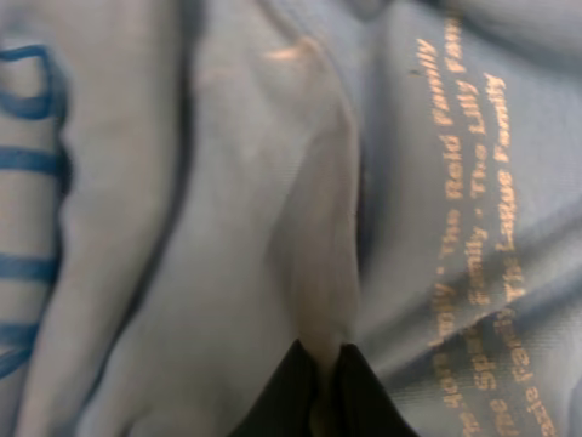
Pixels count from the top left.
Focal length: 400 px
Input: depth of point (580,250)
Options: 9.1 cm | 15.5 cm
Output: 9.1 cm
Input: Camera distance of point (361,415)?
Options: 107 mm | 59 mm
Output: 59 mm
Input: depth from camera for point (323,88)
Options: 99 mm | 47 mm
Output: 99 mm
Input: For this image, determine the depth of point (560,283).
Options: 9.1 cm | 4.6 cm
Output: 9.1 cm
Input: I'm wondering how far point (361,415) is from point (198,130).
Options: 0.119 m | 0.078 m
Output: 0.078 m
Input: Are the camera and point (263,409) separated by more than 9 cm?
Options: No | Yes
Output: No
